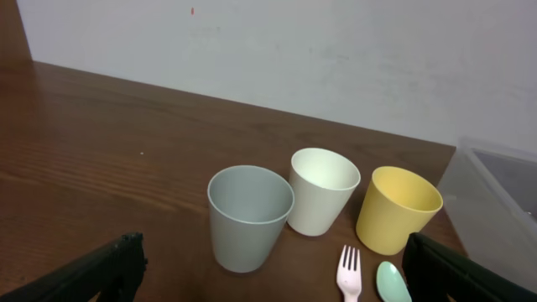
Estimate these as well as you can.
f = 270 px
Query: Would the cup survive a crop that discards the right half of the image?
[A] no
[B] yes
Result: A
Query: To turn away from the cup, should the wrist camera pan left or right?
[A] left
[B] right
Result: A
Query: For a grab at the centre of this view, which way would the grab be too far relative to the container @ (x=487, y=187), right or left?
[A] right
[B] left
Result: B
